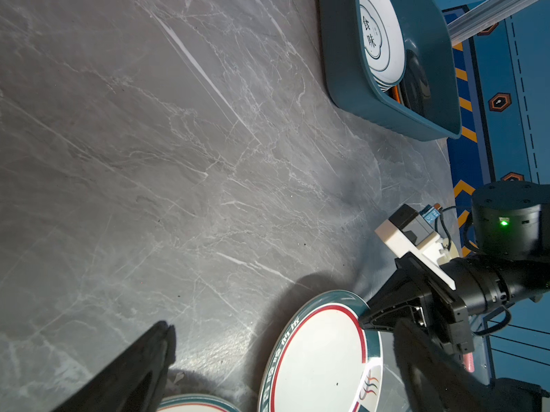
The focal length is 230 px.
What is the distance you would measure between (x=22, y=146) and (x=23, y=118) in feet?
0.056

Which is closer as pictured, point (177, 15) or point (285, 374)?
point (177, 15)

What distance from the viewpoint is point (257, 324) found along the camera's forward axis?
0.744 feet

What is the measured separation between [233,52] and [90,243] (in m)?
0.206

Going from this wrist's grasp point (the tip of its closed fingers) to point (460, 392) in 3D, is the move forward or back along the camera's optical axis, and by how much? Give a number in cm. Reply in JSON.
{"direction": "back", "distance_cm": 3.3}

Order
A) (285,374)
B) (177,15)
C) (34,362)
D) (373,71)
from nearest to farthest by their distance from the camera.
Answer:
(34,362) < (177,15) < (285,374) < (373,71)

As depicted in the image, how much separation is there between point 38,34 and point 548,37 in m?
0.900

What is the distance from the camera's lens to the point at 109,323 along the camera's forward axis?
162 mm

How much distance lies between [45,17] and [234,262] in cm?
21.1

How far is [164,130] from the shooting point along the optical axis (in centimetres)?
19.3

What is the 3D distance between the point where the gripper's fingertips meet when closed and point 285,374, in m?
0.178

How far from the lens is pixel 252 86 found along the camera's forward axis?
0.815 ft

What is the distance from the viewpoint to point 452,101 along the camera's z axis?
1.501 feet

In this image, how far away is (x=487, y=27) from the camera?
1.922ft

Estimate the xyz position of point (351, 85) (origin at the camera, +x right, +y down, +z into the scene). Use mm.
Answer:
(95, -140, 280)

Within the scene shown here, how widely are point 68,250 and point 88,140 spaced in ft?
0.229

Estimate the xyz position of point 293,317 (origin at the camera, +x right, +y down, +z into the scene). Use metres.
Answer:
(0.019, 0.104, 0.233)

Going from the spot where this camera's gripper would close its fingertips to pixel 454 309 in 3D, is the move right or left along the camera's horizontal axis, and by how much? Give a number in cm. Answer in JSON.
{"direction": "right", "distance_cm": 17.5}

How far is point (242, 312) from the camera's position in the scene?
0.716ft

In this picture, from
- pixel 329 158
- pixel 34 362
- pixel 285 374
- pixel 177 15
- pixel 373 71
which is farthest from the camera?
pixel 373 71

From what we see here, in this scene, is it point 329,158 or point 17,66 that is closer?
point 17,66

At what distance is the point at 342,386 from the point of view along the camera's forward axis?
0.280m

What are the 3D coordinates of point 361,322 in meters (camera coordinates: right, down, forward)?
(0.107, 0.135, 0.283)

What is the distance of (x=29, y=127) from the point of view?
148mm

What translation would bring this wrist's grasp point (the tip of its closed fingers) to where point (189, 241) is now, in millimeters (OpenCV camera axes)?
(-74, -21, 102)

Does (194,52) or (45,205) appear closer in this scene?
(45,205)

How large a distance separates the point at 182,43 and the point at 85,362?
24.0 centimetres
